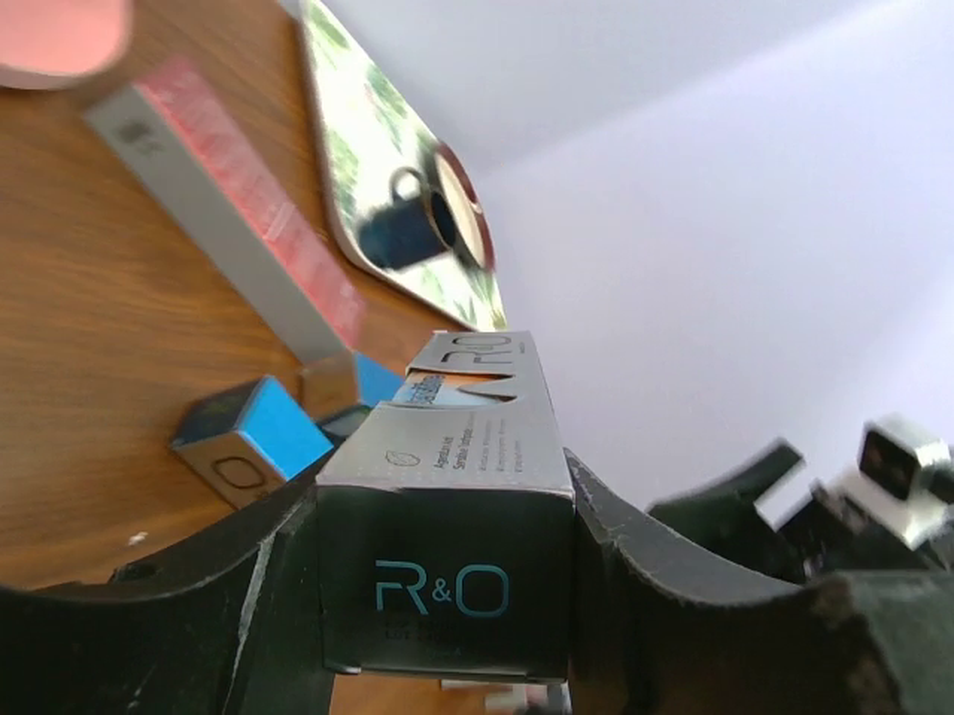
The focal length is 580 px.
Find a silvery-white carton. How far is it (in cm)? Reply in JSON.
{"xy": [444, 499], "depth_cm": 10.3}
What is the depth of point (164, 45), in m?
0.377
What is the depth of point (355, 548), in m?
0.104
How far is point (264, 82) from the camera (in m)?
0.481
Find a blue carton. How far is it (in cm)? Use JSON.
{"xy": [246, 438], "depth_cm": 27.5}
